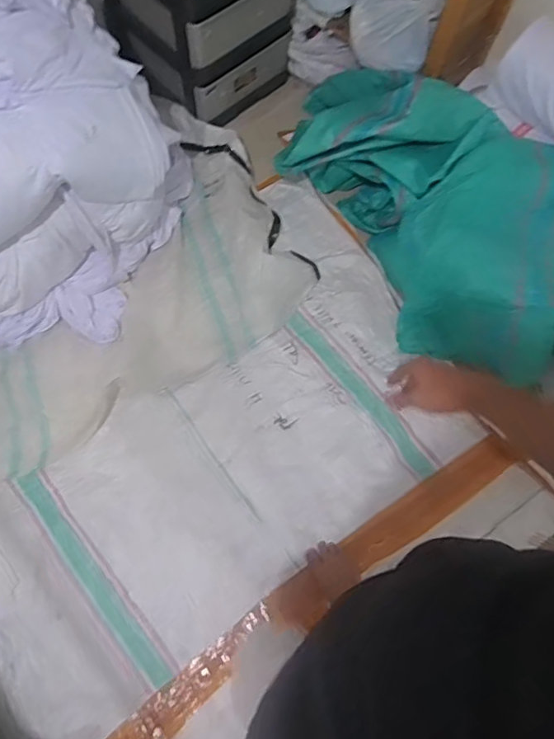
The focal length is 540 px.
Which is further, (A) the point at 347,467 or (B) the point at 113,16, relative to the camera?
(B) the point at 113,16

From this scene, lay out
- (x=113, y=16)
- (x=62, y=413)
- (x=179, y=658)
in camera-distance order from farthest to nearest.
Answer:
(x=113, y=16) > (x=62, y=413) > (x=179, y=658)

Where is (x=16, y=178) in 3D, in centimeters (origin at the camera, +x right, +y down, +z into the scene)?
(-58.9, -43.2, 115.7)

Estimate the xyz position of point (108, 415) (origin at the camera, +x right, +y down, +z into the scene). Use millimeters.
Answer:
(-461, 121, 1464)

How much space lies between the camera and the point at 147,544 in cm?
137.8

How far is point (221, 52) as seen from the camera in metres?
1.501

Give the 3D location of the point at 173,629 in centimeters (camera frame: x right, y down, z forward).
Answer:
(-24.8, 60.9, 132.8)

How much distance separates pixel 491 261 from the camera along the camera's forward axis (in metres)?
1.326

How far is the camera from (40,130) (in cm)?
113.9

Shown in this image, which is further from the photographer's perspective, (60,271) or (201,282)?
(201,282)

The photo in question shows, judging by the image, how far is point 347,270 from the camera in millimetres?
1605

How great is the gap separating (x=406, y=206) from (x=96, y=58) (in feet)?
2.832

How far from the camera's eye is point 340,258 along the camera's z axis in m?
1.619

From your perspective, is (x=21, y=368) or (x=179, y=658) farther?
(x=21, y=368)

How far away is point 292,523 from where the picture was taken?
1.407m

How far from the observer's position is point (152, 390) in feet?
4.873

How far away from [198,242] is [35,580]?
1.005 m

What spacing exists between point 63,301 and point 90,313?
79 millimetres

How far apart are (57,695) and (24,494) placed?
0.458 meters

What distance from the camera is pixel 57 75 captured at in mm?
1167

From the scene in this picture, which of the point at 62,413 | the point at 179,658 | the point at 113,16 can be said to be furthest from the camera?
the point at 113,16

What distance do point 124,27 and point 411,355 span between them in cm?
141.0

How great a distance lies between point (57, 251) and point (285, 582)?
1007mm
